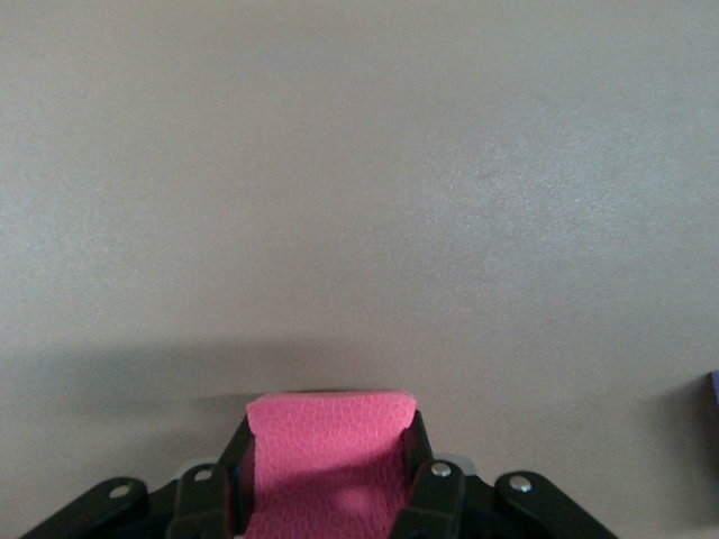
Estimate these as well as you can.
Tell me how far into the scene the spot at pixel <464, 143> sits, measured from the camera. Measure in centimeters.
The spot at pixel <464, 143> sits about 20.2 cm away.
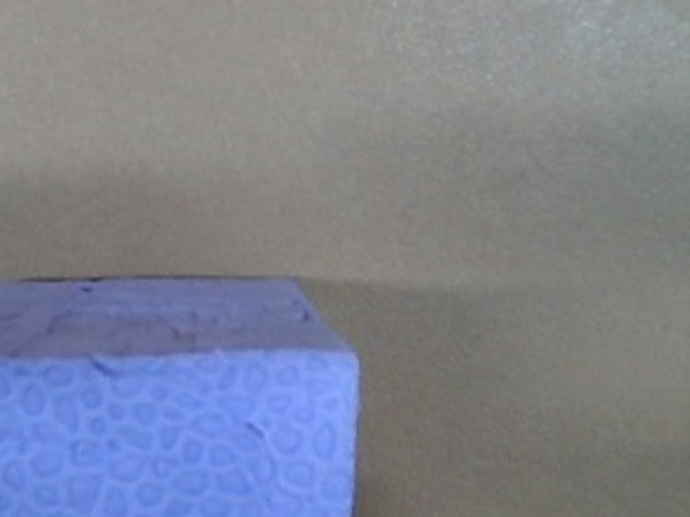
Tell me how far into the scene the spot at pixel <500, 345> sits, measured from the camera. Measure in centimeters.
The spot at pixel <500, 345> sits about 18.0 cm away.
